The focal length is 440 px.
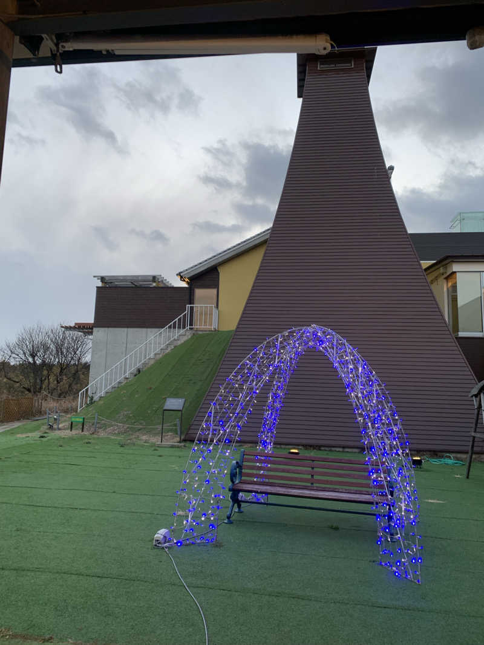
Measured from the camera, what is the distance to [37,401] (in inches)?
789

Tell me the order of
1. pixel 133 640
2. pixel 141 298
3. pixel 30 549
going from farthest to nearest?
pixel 141 298 > pixel 30 549 > pixel 133 640

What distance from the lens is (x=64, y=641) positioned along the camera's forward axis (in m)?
2.54

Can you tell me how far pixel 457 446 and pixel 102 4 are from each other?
10716 mm

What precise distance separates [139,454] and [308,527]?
5454 millimetres

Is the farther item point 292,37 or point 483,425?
point 483,425

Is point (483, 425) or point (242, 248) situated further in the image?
point (242, 248)

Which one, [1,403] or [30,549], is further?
[1,403]

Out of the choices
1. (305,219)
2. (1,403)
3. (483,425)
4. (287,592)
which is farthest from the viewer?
(1,403)

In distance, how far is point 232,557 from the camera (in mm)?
3965

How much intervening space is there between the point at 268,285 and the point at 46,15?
9825 mm

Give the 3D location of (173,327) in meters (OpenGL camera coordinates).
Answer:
(-3.15, -0.22, -19.95)

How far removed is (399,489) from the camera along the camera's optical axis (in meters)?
4.65

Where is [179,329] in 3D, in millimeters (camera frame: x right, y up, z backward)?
(-2795, -300, -19625)

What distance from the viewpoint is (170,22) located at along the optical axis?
2607mm

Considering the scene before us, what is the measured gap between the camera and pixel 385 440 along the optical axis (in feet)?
15.2

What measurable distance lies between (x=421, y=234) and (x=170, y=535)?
1901 cm

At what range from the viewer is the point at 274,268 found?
40.4 ft

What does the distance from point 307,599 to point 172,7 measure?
13.1 feet

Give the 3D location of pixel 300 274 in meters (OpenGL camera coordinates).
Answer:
(1.65, 1.35, -12.15)

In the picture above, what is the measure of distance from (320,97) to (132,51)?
12.3m

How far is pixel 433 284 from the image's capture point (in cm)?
1633

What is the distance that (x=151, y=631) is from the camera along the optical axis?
2.67 metres
